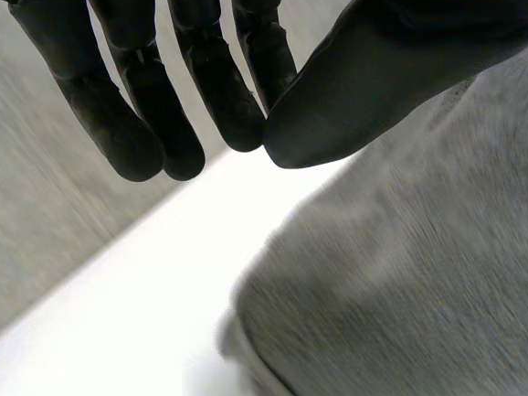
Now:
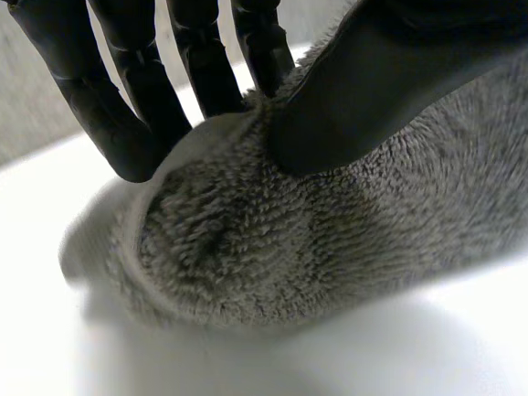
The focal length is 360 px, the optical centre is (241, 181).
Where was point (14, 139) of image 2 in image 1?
[135, 201]
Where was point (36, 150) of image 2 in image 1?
[153, 207]
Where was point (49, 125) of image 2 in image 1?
[160, 183]
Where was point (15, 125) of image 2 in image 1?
[134, 189]
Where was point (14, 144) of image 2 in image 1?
[136, 206]
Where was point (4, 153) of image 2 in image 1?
[129, 214]
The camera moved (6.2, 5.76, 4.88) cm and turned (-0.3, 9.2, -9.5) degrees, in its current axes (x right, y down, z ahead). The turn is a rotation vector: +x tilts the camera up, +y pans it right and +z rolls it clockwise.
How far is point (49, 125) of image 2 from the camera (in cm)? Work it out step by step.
In image 1: (160, 183)
Lens distortion: small
Corrected for the turn = (160, 183) rotated by (0.3, -9.2, 9.5) degrees = (98, 162)
Shift in x = 98 - 49 = 49 px
Pixels from centre = 98 - 241 = -143 px
Depth = (focal length · move right - pixels from centre · move ahead) / shift = (360 · 6.2 - (-143) · 4.88) / 49 = (2232 - (-697.84)) / 49 = 2929.84 / 49 = 59.8 cm
